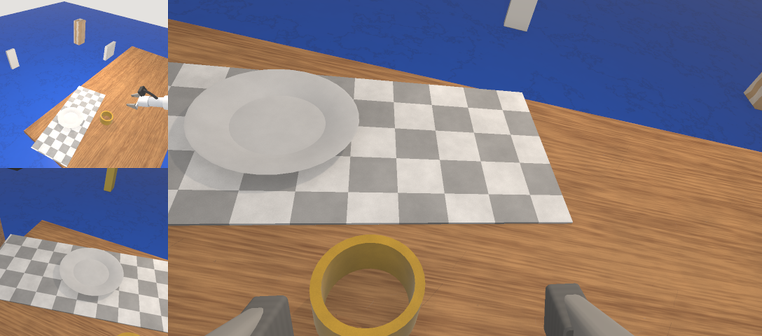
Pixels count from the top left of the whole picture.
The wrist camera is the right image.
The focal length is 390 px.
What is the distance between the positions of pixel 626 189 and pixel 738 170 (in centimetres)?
23.4

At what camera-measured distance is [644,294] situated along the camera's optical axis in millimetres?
433

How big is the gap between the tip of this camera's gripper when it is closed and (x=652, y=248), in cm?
45.1

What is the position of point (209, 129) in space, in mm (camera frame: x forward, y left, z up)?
(442, 288, 43)

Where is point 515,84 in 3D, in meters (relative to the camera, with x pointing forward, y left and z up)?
(1.869, -0.239, 0.403)

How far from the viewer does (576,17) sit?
2555 millimetres

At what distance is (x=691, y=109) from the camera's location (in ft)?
6.746

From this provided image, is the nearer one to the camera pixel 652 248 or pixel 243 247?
pixel 243 247

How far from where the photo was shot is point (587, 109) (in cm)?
184.5

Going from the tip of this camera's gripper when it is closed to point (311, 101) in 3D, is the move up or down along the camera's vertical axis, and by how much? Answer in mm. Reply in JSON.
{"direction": "up", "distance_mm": 126}

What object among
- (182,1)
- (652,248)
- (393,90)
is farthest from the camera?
(182,1)

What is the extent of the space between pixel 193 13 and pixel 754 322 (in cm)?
213.7

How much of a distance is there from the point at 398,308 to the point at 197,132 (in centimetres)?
29.7

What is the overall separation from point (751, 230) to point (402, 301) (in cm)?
48.8

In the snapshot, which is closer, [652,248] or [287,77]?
[652,248]

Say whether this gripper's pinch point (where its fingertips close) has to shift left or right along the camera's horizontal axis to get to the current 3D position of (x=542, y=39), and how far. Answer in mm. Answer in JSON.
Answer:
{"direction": "right", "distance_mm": 454}

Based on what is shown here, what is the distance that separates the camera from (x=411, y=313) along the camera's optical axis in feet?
1.037

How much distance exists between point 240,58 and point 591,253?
0.542m

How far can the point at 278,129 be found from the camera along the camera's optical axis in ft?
1.554

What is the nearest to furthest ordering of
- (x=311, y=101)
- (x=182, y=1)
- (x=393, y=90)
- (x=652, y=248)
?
(x=652, y=248) < (x=311, y=101) < (x=393, y=90) < (x=182, y=1)

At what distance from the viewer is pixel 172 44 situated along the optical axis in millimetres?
547

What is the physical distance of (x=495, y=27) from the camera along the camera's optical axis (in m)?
2.214

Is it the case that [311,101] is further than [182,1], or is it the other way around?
[182,1]

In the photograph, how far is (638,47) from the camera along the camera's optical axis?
2.437 m

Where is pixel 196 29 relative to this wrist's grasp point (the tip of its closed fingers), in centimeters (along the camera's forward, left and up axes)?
(47.8, 38.7, 24.5)

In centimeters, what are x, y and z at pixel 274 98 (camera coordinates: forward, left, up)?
(50.8, 24.7, 9.0)

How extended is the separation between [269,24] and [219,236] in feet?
5.572
